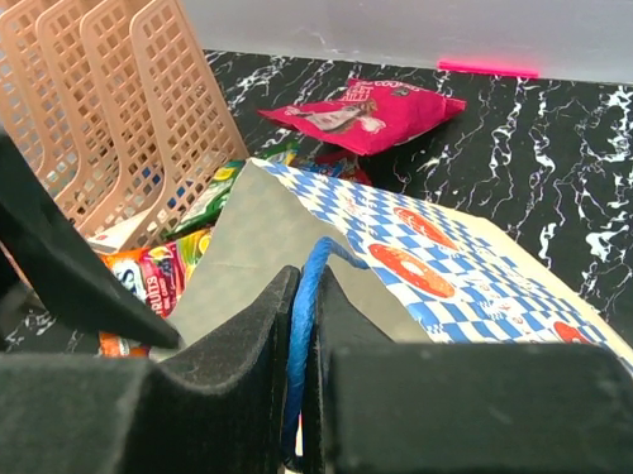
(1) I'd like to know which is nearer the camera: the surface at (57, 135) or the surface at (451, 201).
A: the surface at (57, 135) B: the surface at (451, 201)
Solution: B: the surface at (451, 201)
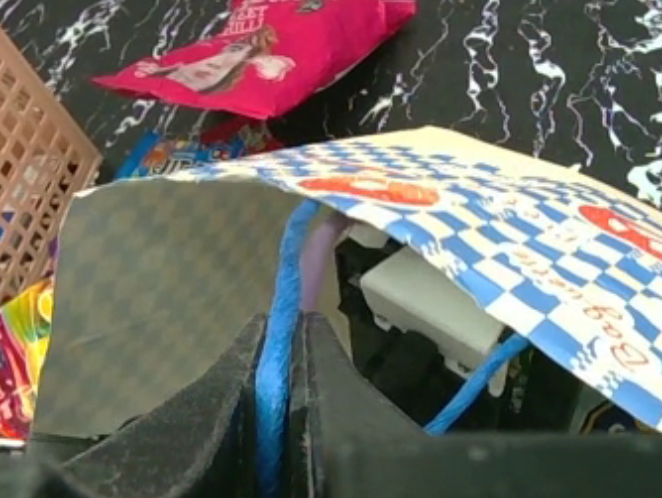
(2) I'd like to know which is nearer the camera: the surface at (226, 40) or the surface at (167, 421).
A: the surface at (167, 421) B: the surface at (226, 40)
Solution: A: the surface at (167, 421)
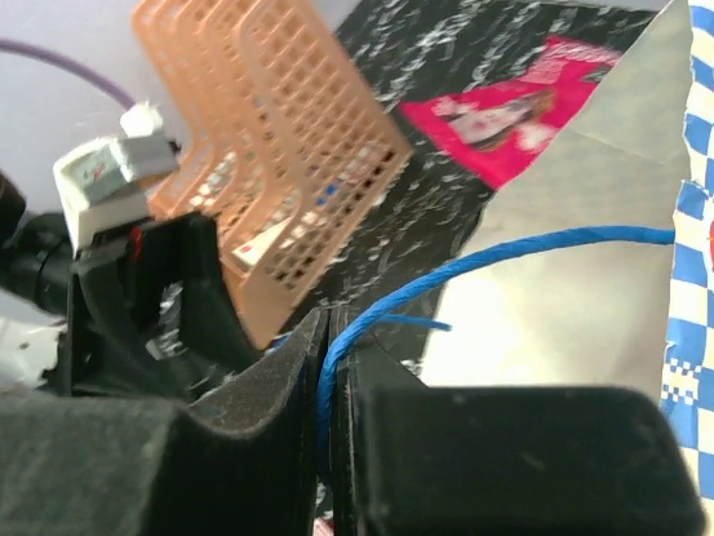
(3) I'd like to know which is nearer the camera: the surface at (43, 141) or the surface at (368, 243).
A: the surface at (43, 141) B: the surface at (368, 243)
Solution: B: the surface at (368, 243)
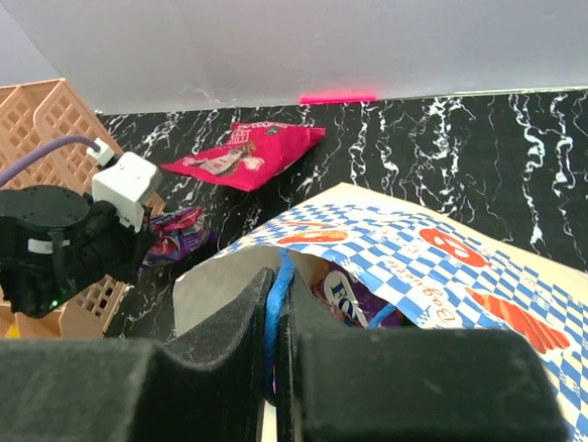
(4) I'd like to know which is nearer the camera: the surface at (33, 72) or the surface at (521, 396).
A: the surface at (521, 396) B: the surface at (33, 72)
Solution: A: the surface at (521, 396)
